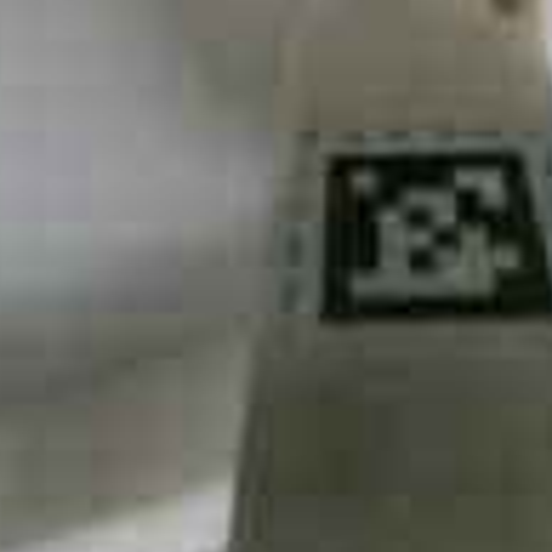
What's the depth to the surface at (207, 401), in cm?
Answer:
15.0 cm, roughly.
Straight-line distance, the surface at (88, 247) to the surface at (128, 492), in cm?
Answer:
approx 2.5 cm
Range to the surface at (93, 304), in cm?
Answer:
15.6 cm, roughly.
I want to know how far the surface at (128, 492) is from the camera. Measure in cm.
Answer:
14.5 cm, roughly.
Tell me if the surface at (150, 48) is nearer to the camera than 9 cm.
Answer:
No.
